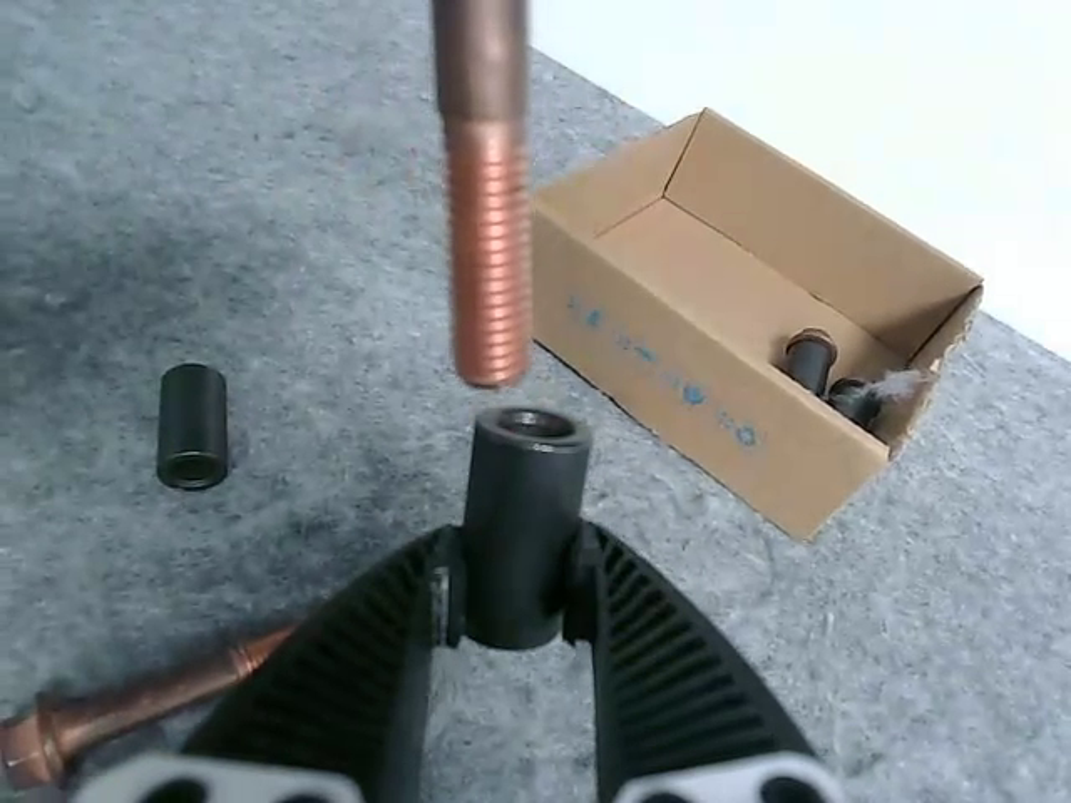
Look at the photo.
the spare sleeve at [193, 427] vs the dark sleeve at [527, 477] farther: the spare sleeve
length (the spare sleeve at [193, 427]): 4 centimeters
